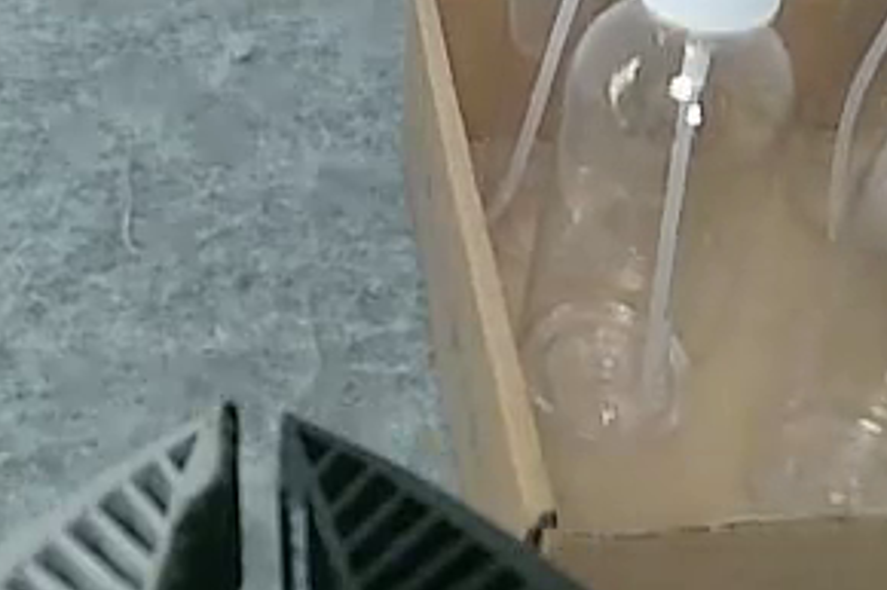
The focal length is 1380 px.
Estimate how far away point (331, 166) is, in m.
0.36
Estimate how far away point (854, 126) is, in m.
0.33
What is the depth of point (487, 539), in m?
0.11
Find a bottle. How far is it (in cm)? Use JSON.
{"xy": [680, 81], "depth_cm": 23.7}
